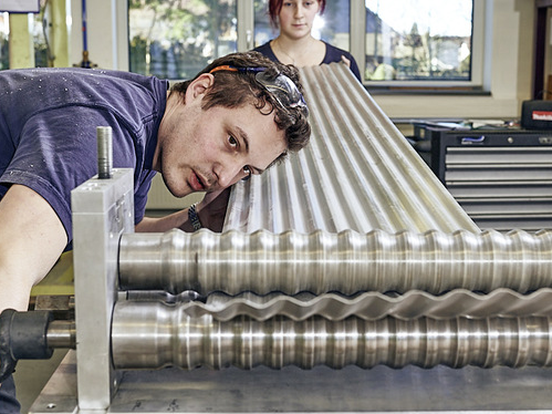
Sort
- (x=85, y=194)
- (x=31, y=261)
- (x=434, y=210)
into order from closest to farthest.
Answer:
1. (x=85, y=194)
2. (x=31, y=261)
3. (x=434, y=210)

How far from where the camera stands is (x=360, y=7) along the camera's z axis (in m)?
4.85

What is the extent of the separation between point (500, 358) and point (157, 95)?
0.65m

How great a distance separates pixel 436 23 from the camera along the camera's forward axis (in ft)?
16.2

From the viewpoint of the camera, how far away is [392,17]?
491 cm

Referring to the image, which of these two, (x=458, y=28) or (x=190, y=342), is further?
(x=458, y=28)

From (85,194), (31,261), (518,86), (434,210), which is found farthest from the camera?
(518,86)

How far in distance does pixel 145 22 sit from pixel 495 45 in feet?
7.11

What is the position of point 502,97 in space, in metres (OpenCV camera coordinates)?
(1.41, -0.68, 4.82)

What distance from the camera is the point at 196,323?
0.70m

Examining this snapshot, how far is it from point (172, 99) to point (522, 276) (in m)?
0.62

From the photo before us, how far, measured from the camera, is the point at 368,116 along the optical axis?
63.8 inches

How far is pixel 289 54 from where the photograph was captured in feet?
8.94

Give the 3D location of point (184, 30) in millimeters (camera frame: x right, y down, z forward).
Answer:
(-577, -1110, 4926)

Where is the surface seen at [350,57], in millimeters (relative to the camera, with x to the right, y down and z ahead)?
(263, -531, 2760)

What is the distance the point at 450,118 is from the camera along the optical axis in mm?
4828

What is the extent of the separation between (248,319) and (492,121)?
4.33 meters

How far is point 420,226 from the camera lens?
961 mm

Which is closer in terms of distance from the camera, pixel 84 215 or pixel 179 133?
pixel 84 215

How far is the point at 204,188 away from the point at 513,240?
0.55 meters

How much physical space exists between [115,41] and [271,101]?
3931 millimetres

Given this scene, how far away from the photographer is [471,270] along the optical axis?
28.4 inches

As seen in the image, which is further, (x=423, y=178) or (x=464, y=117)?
(x=464, y=117)
